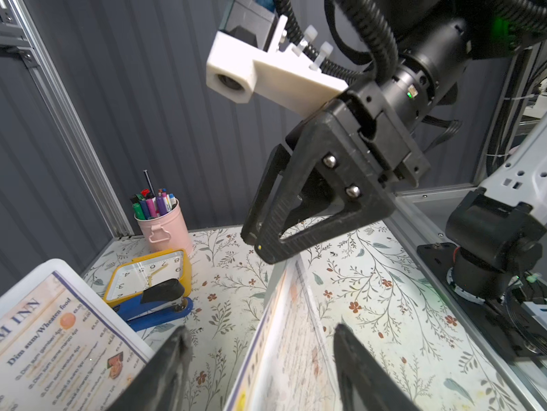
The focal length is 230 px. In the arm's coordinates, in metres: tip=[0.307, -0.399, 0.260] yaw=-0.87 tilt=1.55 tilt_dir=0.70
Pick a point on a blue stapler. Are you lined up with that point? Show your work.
Blue stapler: pixel (159, 306)
Going straight down, the gripper lands at: (267, 366)
Error right in the image ≈ -0.209 m
Error up in the image ≈ 0.210 m
Image right, in the arm's axes = (cos(yaw), sin(yaw)) = (cos(-0.87), sin(-0.87)) = (0.645, -0.764)
Image up, in the arm's axes = (-sin(yaw), cos(yaw)) = (0.764, 0.645)
Move = error right * image right + error up * image up = -0.209 * (0.645, -0.764) + 0.210 * (0.764, 0.645) = (0.026, 0.295) m
Target = tip + move = (0.307, -0.399) + (0.026, 0.295) = (0.333, -0.104) m
Length of the move = sqrt(0.026^2 + 0.295^2) = 0.296 m
Lined up (within 0.02 m)? 0.296 >= 0.02, so no
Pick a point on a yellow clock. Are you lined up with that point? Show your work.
Yellow clock: pixel (148, 274)
Going straight down, the gripper lands at: (267, 366)
Error right in the image ≈ -0.259 m
Error up in the image ≈ 0.284 m
Image right, in the arm's axes = (cos(yaw), sin(yaw)) = (cos(-0.87), sin(-0.87)) = (0.645, -0.764)
Image up, in the arm's axes = (-sin(yaw), cos(yaw)) = (0.764, 0.645)
Move = error right * image right + error up * image up = -0.259 * (0.645, -0.764) + 0.284 * (0.764, 0.645) = (0.050, 0.381) m
Target = tip + move = (0.307, -0.399) + (0.050, 0.381) = (0.357, -0.018) m
Length of the move = sqrt(0.050^2 + 0.381^2) = 0.384 m
Lined up (within 0.02 m)? 0.384 >= 0.02, so no
